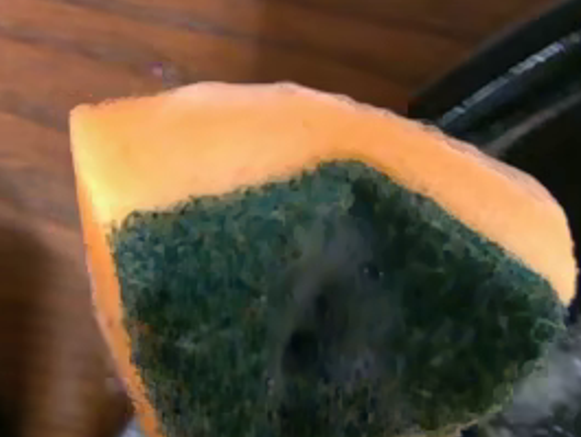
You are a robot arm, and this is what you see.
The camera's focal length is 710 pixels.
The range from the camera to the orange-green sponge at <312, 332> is 7.5 cm.
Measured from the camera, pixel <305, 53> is 13.7 cm away.
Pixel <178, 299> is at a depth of 7.1 cm.
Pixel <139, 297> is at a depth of 7.1 cm.
